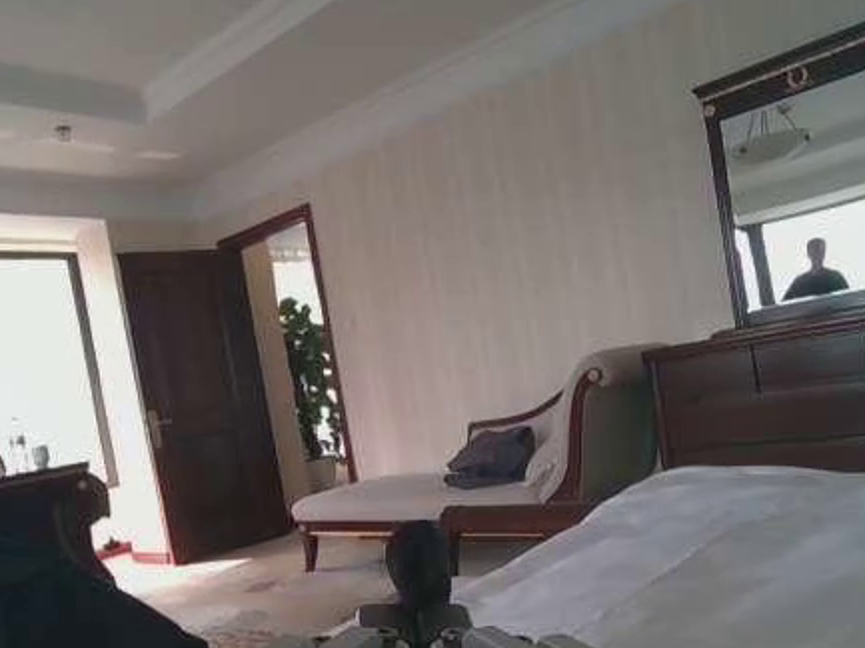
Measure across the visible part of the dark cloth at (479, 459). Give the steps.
Physical span ≈ 40.2 cm
Edges: (448, 464), (533, 452)
Apparent span = √((533 − 448)² + (464 − 452)²) = 86 px
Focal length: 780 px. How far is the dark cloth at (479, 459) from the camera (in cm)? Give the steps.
Depth = focal length × physical span ÷ apparent span = 780 × 40.2 ÷ 86 = 364.6 cm
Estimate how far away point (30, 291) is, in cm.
552.6
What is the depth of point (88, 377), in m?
5.735
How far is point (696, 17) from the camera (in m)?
3.191
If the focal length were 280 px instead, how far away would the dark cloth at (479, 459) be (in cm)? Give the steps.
Depth = focal length × physical span ÷ apparent span = 280 × 40.2 ÷ 86 = 130.9 cm
